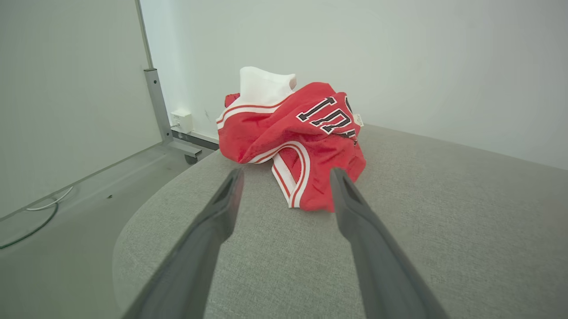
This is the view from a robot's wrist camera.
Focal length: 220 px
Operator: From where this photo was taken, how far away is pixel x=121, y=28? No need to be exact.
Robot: Around 68 cm.
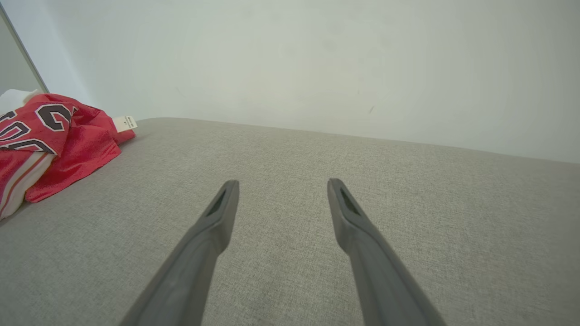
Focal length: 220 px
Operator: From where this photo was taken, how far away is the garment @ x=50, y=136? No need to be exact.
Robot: Around 29 cm.
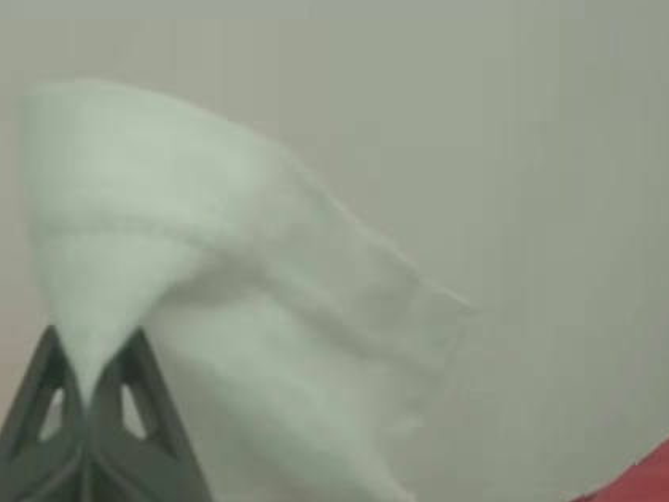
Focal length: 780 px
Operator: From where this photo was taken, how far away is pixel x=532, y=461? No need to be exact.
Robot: Around 80 cm.
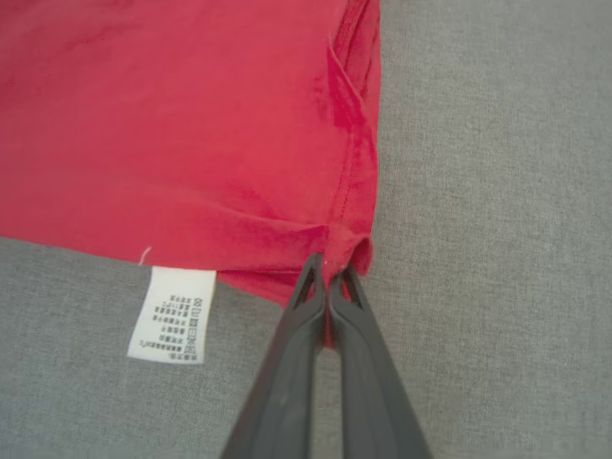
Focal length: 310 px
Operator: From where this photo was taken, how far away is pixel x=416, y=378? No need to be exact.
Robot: Around 14 cm.
